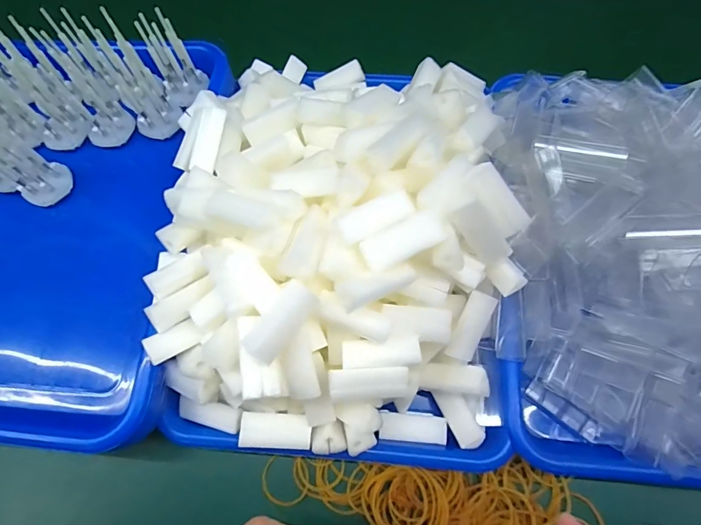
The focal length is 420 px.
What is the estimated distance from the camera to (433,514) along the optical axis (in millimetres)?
269

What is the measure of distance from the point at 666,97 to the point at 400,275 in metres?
0.245

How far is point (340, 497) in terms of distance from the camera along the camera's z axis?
284 millimetres

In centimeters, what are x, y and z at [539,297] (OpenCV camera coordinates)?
(13.0, 2.4, 28.9)

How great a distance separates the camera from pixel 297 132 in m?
0.307

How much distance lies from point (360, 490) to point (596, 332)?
0.192 metres

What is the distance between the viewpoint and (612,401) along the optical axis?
0.895 feet

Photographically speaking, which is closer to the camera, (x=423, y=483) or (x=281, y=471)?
(x=423, y=483)

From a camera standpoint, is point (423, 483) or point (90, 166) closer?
point (423, 483)

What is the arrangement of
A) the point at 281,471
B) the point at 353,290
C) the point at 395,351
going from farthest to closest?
the point at 281,471 → the point at 395,351 → the point at 353,290

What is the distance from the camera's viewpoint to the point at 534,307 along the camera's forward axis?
289 millimetres

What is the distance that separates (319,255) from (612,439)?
0.225 meters

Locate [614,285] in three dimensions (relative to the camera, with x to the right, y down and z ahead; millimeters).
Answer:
(173, 15, 275)

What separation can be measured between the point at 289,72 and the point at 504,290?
0.273 m

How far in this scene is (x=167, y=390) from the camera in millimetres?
278

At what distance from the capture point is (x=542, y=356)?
0.981ft

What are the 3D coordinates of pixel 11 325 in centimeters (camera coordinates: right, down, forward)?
(-32.2, 6.0, 39.1)

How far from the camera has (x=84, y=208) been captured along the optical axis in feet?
1.345

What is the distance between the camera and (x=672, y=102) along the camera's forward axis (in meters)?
0.297

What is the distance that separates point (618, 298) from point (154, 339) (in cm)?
29.8

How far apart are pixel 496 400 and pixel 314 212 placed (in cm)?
17.7

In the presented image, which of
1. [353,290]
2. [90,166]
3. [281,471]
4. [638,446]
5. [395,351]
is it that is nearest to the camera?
[353,290]

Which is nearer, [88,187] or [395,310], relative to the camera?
[395,310]
